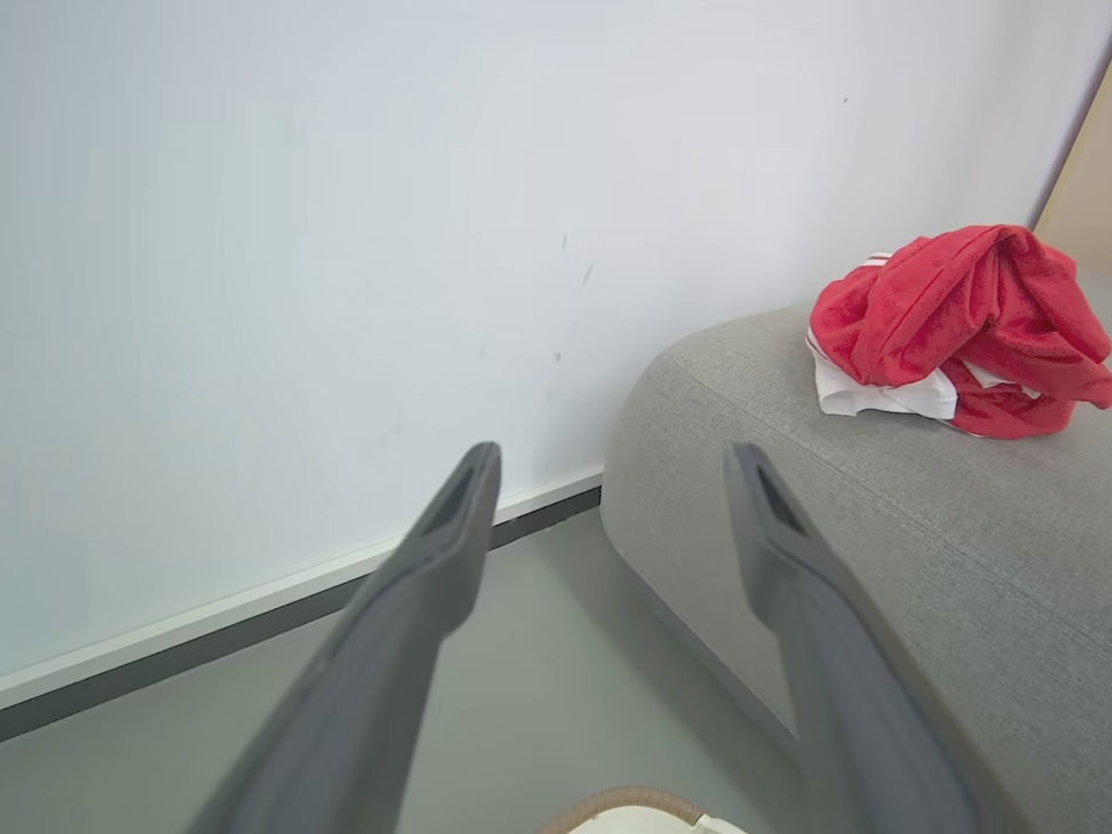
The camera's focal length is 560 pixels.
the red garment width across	153 mm
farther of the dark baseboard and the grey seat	The dark baseboard
